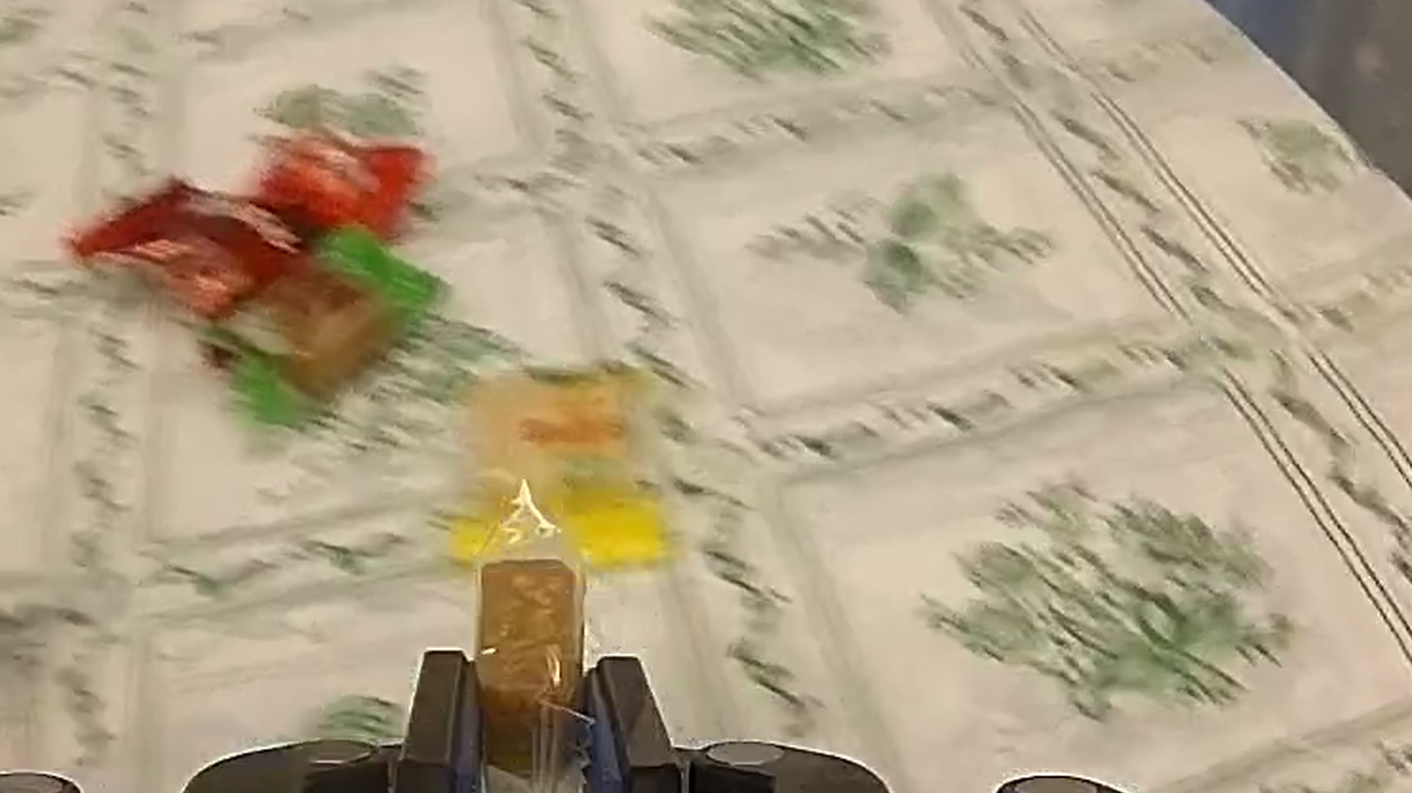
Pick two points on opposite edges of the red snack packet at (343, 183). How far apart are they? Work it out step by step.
Real size ≈ 3.2 cm
Edges: (260, 170), (413, 195)
Size in pixels = sqrt((413 - 260)^2 + (195 - 170)^2) = 155 px
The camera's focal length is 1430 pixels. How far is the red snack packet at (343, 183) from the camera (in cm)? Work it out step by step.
Depth = focal length * real size / size in pixels = 1430 * 3.2 / 155 = 29.5 cm
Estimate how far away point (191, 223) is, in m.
0.279
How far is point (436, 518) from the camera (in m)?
0.228
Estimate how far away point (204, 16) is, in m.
0.367
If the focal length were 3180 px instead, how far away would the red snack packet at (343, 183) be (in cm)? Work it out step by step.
Depth = focal length * real size / size in pixels = 3180 * 3.2 / 155 = 65.7 cm
